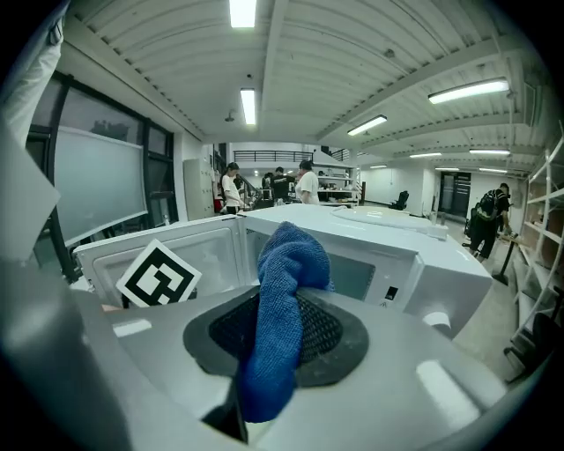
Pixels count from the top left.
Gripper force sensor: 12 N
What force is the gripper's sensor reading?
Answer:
12 N
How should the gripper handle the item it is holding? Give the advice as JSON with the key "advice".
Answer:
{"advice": "Keep a firm grip, since it is soft and won't be harmed by squeezing, and keep its loose ends from snagging on nearby edges."}
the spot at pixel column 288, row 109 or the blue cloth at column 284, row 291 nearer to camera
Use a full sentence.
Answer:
Of the blue cloth at column 284, row 291 and the spot at pixel column 288, row 109, the one nearer the lens is the blue cloth at column 284, row 291.
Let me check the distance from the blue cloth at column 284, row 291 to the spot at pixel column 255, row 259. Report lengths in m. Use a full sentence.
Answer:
The 3D distance between the blue cloth at column 284, row 291 and the spot at pixel column 255, row 259 comes to 0.29 m.
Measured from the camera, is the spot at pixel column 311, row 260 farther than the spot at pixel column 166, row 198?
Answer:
no
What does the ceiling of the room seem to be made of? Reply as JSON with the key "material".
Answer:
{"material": "corrugated metal"}
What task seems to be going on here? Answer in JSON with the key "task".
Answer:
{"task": "wiping a white appliance with an open door, using a cloth"}
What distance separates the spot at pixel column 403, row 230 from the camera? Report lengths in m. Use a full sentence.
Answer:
The camera sees the spot at pixel column 403, row 230 at a depth of 0.17 m.
